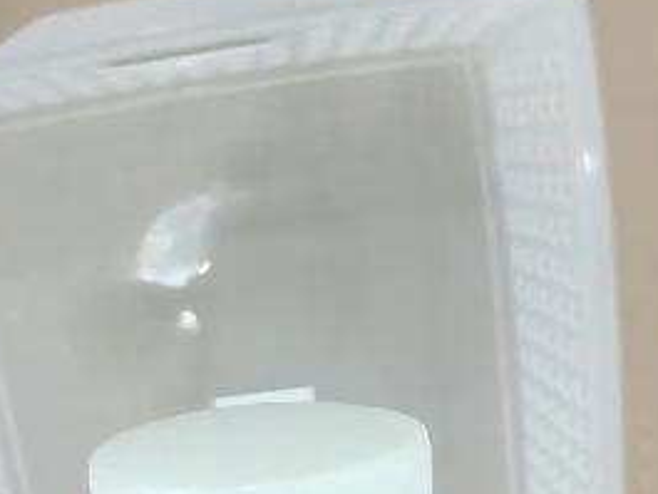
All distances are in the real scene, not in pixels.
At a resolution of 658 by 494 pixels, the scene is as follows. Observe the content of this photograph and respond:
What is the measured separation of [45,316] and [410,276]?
0.423 feet

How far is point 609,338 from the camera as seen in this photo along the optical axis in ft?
0.819

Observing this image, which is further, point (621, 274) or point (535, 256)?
point (621, 274)

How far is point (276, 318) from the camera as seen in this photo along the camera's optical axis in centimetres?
31.3

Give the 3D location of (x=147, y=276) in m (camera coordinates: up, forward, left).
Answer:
(-0.010, 0.308, 0.062)

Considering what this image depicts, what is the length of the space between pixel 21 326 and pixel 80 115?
7.7cm

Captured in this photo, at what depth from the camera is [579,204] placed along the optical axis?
245mm

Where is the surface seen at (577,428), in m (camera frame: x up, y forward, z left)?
(-0.054, 0.269, -0.077)

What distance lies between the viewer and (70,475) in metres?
0.312

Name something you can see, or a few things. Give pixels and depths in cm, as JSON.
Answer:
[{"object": "translucent frosted-white conical flask", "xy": [256, 490], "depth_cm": 11.4}]

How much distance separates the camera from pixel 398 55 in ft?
1.006

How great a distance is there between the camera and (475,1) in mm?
237

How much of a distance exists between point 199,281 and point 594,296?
0.440 feet

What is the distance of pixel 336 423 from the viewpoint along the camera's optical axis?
0.143 metres

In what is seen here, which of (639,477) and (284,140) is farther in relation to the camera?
(639,477)

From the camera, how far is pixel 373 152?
310mm

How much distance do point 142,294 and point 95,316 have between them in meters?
0.019
